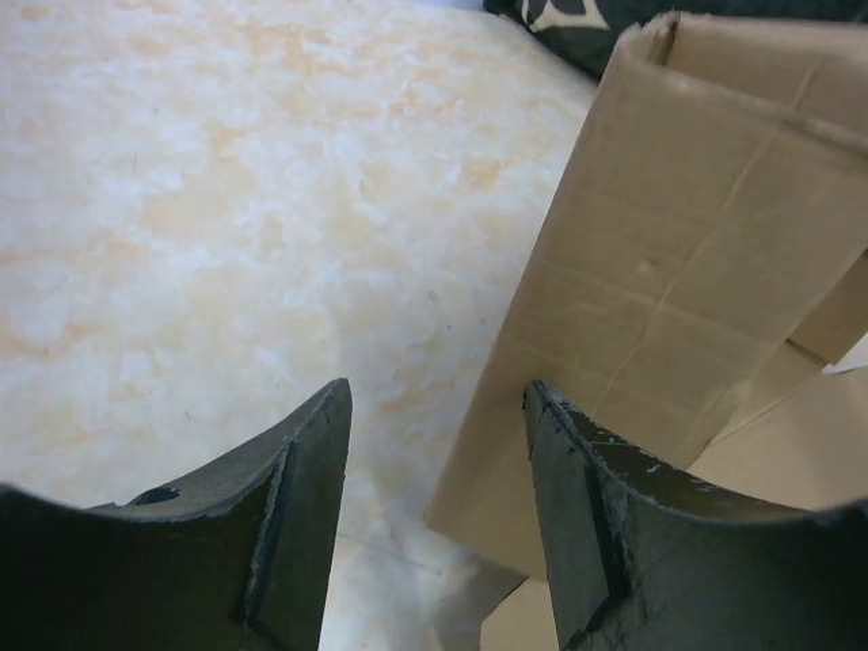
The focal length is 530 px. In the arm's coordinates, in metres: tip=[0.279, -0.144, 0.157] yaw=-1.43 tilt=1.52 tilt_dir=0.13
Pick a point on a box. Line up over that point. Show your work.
Box: pixel (703, 238)
Spot straight below the gripper: (365, 529)
Gap right in the picture ≈ 0.042 m
Gap up in the picture ≈ 0.014 m
Picture right, in the arm's axes = (cos(yaw), sin(yaw)) = (cos(-1.43), sin(-1.43)) = (0.140, -0.990)
Picture up, in the arm's axes = (-sin(yaw), cos(yaw)) = (0.990, 0.140)
Move = gap right × picture right + gap up × picture up = 0.042 × (0.140, -0.990) + 0.014 × (0.990, 0.140) = (0.020, -0.040) m
Target = tip + move = (0.279, -0.144) + (0.020, -0.040) = (0.299, -0.184) m
Length of the move = √(0.020² + (-0.040)²) = 0.045 m
Already lined up (within 0.02 m)? 0.045 ≥ 0.02, so no
